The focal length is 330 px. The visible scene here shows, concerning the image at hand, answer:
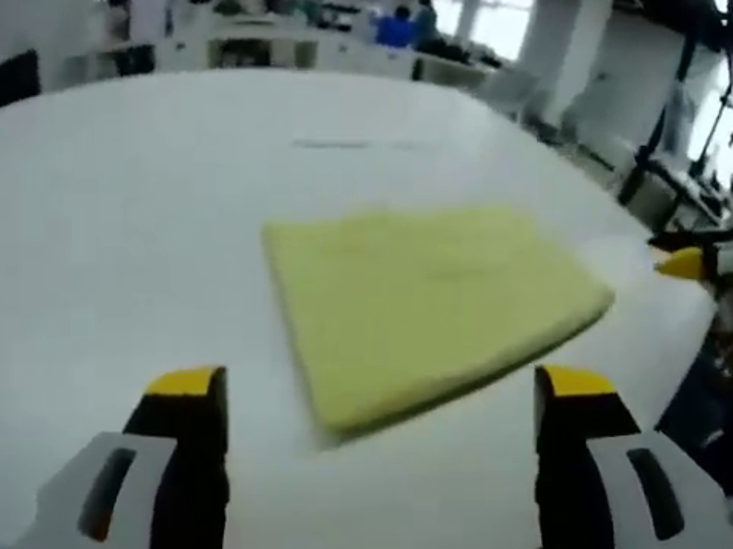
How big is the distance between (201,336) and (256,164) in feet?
0.906

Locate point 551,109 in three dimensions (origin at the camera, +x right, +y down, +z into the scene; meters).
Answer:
(2.300, -1.977, 3.188)

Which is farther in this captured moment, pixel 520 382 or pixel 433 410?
pixel 520 382

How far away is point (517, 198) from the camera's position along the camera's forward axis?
19.31 inches

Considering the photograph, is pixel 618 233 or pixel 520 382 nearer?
pixel 520 382

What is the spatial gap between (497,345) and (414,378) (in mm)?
87

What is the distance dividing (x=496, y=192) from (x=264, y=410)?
459mm

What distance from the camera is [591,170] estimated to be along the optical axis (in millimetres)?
3319

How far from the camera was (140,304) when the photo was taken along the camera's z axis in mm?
228

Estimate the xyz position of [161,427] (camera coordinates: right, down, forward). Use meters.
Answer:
(-0.056, 0.044, 0.070)

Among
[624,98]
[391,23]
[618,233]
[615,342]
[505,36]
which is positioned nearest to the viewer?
[615,342]

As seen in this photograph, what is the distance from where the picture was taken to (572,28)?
261.6 centimetres

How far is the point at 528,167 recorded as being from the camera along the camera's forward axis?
619mm

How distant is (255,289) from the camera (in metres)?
0.269

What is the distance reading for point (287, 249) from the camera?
308 mm

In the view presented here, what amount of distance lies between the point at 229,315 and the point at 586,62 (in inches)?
194.67

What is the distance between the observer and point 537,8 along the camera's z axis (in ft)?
9.792
